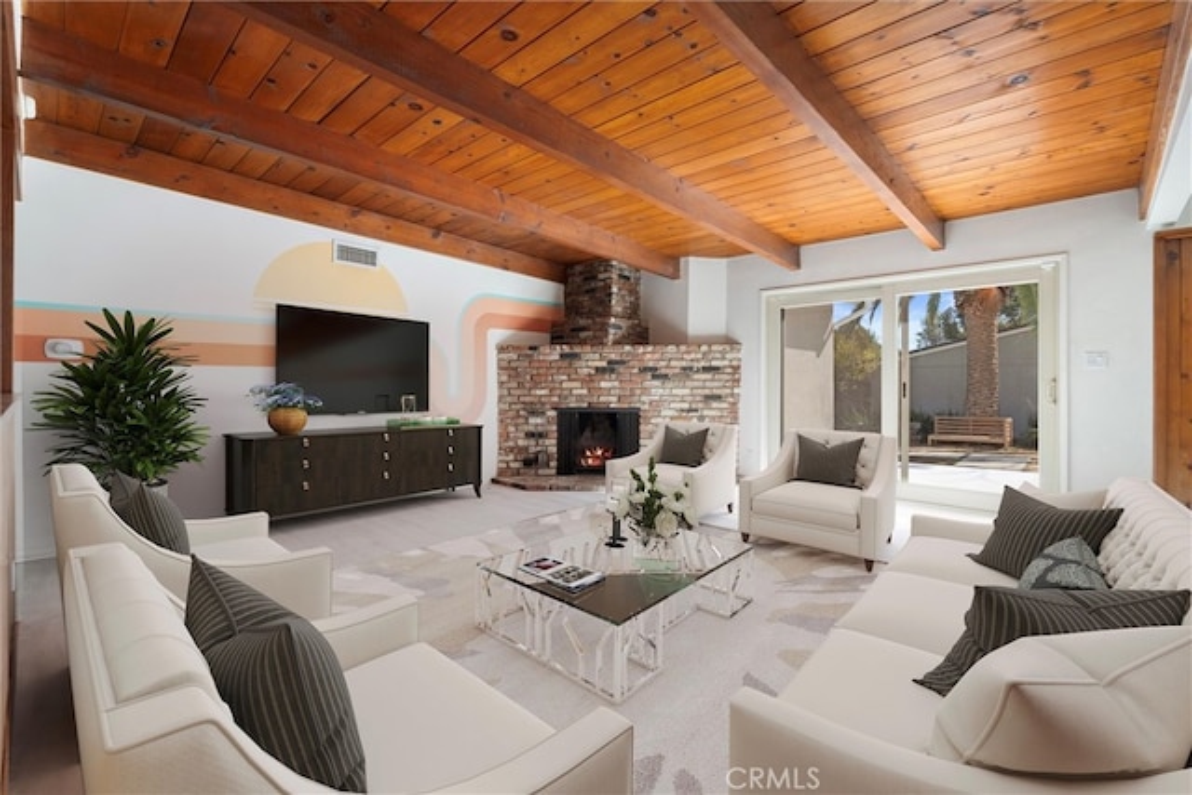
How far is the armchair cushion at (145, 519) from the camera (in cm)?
195.9
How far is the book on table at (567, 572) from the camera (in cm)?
236.5
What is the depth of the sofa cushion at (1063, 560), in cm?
168.3
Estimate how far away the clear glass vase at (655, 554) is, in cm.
261.9
